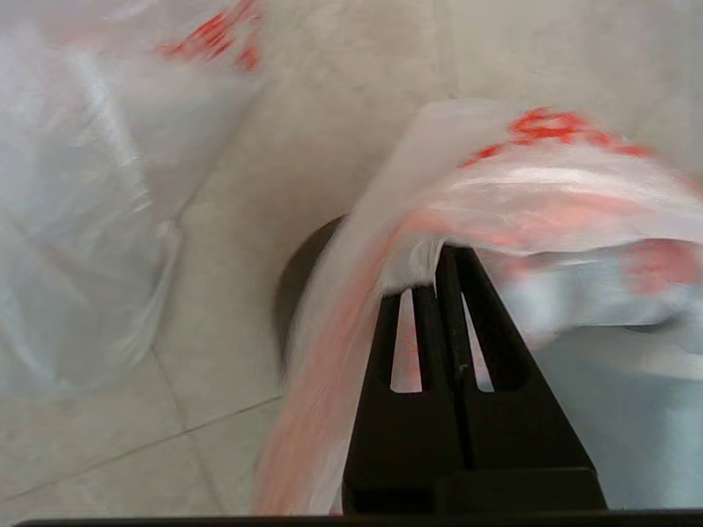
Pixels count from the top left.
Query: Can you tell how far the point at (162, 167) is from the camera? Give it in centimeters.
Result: 29.7
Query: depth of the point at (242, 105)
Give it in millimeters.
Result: 331
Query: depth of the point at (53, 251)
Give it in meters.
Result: 0.270
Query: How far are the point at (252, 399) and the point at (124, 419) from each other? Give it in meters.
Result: 0.107
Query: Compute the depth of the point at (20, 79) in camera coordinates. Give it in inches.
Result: 9.6
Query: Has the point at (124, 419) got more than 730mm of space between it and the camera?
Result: nope
